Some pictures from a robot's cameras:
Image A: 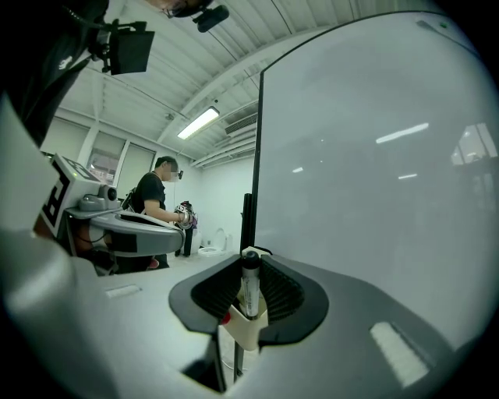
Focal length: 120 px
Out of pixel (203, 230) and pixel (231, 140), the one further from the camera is pixel (203, 230).
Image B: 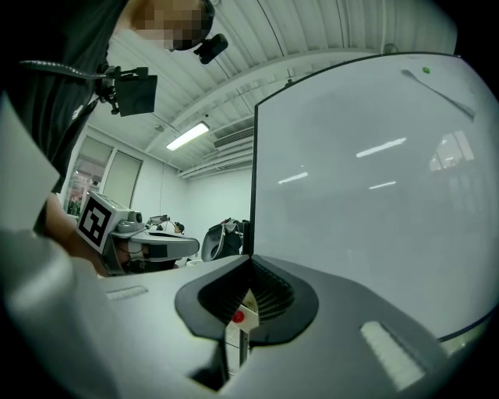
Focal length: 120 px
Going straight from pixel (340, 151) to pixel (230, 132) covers 2.39 m.
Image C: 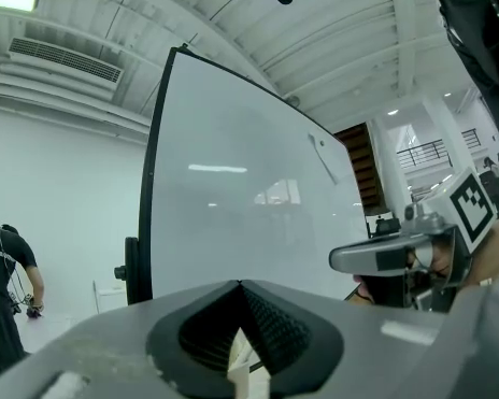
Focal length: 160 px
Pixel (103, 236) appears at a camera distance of 1.41 m.
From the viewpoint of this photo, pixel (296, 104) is 1.64 m away.
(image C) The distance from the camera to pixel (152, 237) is 0.24 m.
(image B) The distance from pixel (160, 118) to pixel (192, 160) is 1.64 m.
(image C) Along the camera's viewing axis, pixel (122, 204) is 1.64 m out.
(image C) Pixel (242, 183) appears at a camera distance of 0.39 m.
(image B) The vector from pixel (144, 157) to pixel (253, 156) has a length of 3.94 m.
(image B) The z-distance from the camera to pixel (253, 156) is 0.44 m.
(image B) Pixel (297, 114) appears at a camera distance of 0.34 m.
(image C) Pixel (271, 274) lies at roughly 0.38 m from the camera.
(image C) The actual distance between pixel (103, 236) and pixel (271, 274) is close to 2.01 m.
